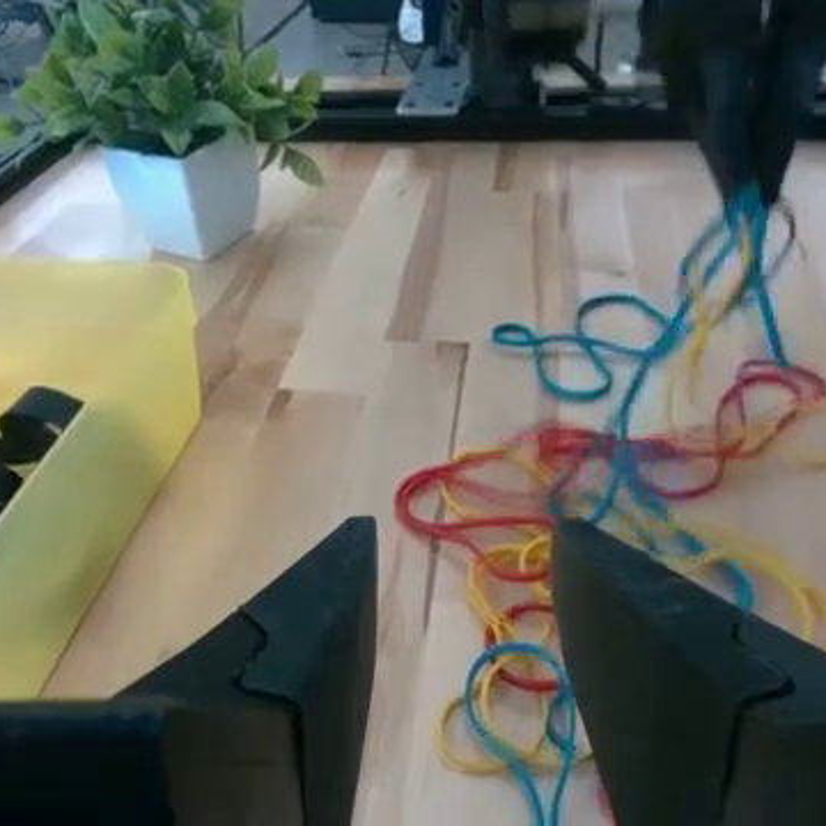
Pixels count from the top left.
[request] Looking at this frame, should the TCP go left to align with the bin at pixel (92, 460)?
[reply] Yes
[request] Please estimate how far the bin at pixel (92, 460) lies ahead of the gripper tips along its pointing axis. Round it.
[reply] ~0.13 meters
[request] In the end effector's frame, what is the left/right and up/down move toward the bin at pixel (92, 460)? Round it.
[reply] Left by 0.11 meters and down by 0.04 meters
